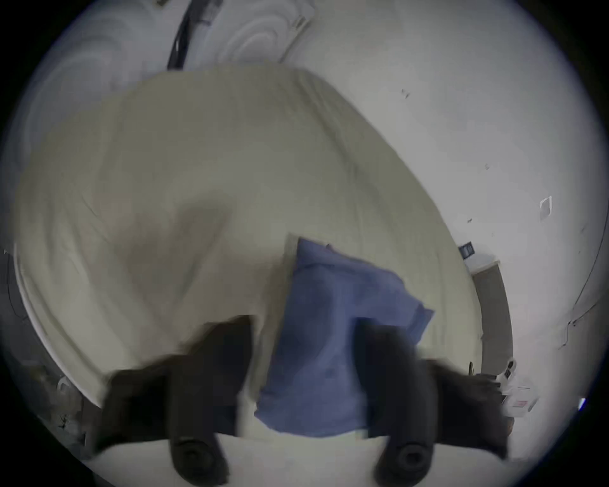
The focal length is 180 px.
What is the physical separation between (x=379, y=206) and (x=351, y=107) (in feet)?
1.986

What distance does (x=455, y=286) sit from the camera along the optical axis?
51.0 cm

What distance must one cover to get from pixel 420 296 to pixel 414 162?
2.976 feet

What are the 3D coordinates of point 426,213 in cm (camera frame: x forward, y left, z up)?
(53.7, -42.8, 10.9)

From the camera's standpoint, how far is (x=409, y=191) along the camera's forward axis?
517mm

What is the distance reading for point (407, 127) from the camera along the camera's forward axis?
73.6 centimetres

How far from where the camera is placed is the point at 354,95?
714 mm

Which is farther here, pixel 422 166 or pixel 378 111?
pixel 422 166

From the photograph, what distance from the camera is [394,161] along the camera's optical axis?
0.577 metres

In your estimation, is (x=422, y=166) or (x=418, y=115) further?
(x=422, y=166)

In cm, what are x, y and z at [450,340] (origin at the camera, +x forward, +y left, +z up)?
(35.8, -42.1, -27.8)

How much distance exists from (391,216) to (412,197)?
0.249 meters

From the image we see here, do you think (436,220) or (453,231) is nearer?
(436,220)

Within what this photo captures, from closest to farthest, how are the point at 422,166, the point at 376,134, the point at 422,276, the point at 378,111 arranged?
the point at 422,276 → the point at 376,134 → the point at 378,111 → the point at 422,166

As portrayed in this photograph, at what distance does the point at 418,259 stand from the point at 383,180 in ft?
0.688

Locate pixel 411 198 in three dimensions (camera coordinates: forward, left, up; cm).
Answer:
(50.0, -34.3, 14.9)

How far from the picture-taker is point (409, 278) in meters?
0.304

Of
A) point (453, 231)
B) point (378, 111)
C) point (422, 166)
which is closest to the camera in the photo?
point (378, 111)

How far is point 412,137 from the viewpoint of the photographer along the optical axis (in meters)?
0.766

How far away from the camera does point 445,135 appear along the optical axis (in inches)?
26.11

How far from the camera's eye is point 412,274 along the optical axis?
31.7 cm

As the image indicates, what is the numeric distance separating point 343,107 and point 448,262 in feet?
2.285

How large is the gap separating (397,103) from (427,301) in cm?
94.6
